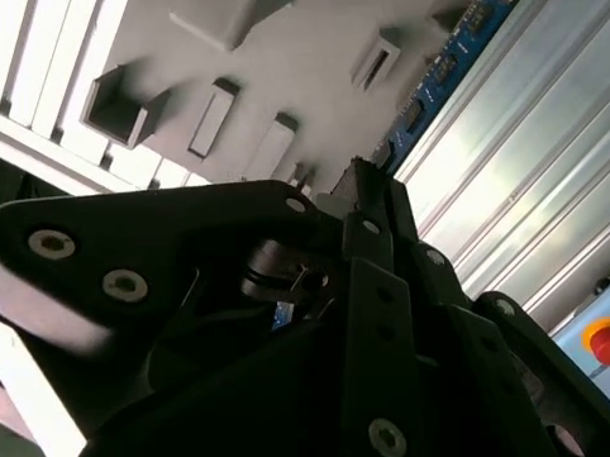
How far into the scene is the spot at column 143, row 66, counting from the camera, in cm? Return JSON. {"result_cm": 34.7}
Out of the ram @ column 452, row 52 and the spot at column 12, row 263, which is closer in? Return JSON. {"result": "spot at column 12, row 263"}
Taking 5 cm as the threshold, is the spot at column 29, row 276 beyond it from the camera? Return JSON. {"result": true}
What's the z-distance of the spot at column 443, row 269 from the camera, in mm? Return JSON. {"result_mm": 128}
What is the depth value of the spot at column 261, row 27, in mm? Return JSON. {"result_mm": 324}
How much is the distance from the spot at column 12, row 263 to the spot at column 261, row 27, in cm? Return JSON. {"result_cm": 28.6}
